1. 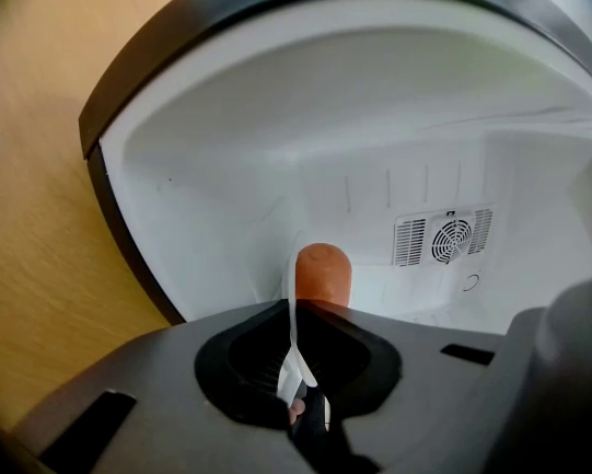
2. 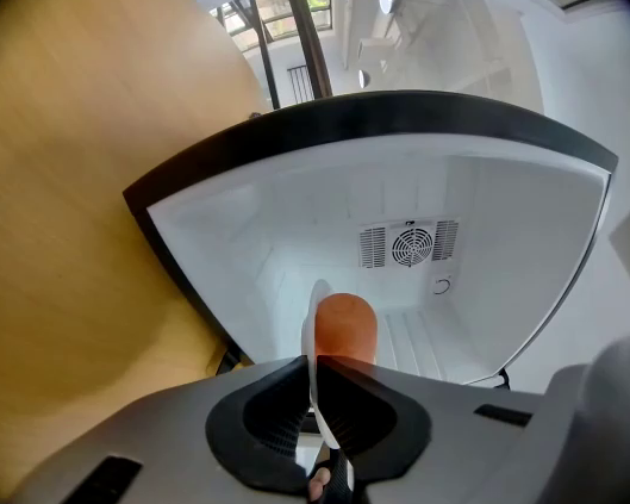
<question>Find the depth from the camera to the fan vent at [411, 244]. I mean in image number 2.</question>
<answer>32.3cm</answer>
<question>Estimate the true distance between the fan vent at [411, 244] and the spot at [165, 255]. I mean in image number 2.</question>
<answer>36.8cm</answer>
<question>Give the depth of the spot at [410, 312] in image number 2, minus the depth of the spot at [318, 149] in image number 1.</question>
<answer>19.7cm</answer>
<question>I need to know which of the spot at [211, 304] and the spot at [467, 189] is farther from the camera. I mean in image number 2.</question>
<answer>the spot at [467, 189]</answer>
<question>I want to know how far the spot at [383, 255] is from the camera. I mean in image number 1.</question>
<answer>26.3cm</answer>
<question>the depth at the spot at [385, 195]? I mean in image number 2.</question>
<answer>28.5cm</answer>
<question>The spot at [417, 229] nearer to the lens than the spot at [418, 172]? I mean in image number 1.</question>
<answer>no</answer>
